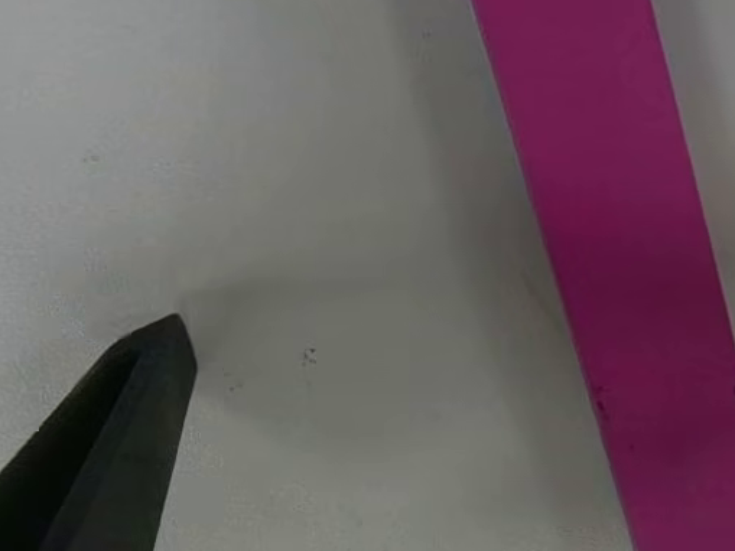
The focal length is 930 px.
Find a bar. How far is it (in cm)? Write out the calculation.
Location: (647, 339)
Edges: (575, 345), (727, 307)
Apparent size = √((727 - 575)² + (345 - 307)²) = 157 px
True size ≈ 2.0 cm
Depth = focal length · true size / apparent size = 930 · 2.0 / 157 = 11.8 cm
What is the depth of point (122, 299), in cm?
12.4
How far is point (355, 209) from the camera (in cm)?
12.3
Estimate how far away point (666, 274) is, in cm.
11.6
